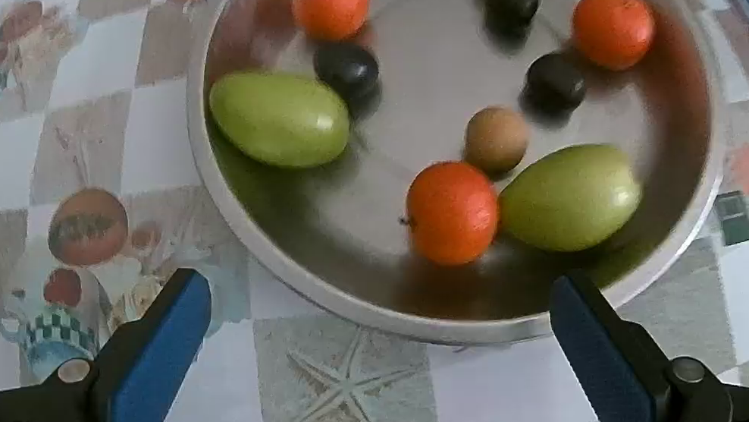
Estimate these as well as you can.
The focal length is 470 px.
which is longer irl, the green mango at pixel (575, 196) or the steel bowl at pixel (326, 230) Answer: The steel bowl.
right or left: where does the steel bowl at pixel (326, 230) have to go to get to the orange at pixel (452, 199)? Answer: Right.
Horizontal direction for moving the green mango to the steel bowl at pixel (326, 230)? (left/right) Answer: Left.
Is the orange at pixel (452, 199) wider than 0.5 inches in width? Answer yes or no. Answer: Yes.
